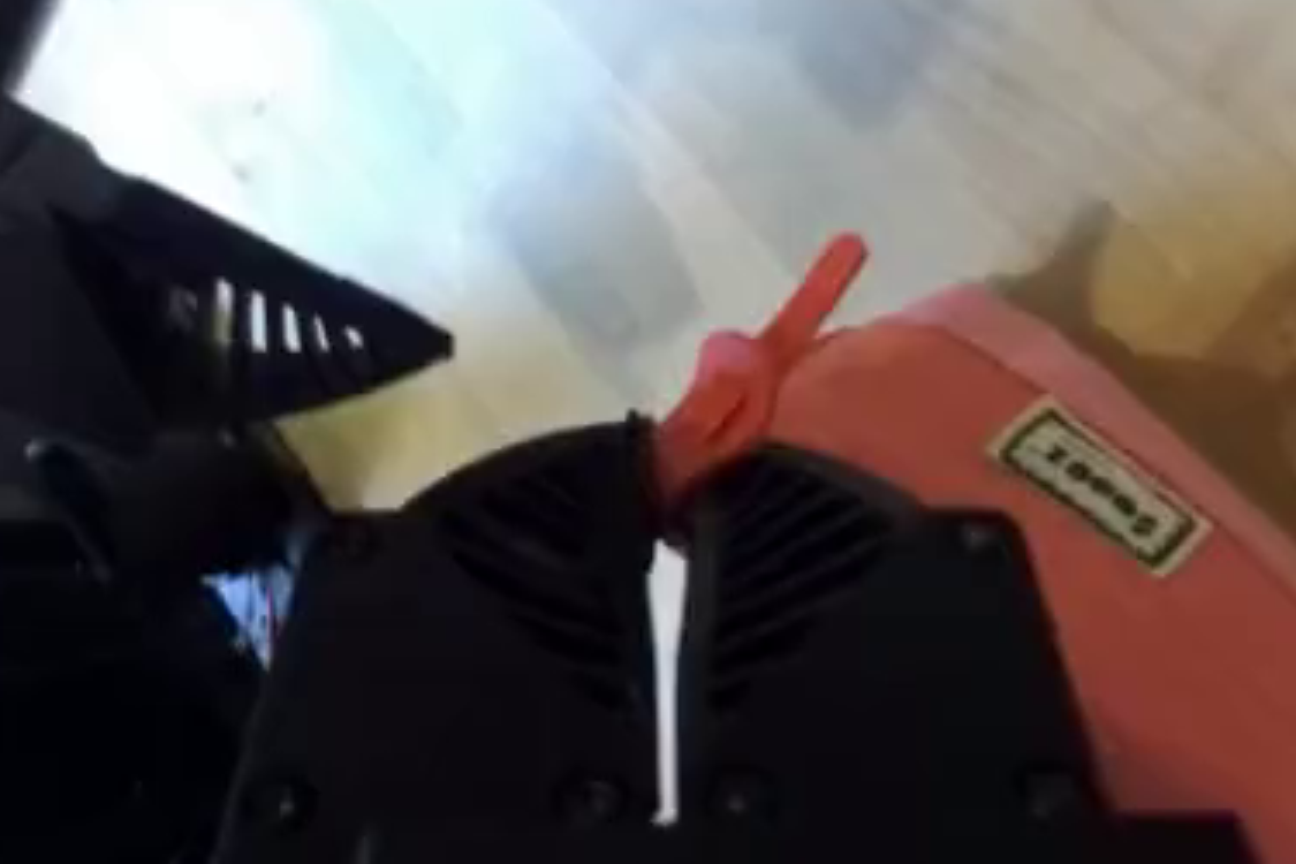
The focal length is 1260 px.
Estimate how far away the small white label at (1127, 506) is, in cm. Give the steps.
Real size ≈ 3.9 cm
Edge pixels: (1015, 422), (1192, 554)
Apparent size = √((1192 − 1015)² + (554 − 422)²) = 221 px
Distance from the camera = focal length × real size ÷ apparent size = 1260 × 3.9 ÷ 221 = 22.2 cm
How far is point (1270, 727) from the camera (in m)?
0.221
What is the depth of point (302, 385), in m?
0.258
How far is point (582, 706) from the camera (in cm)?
12.3
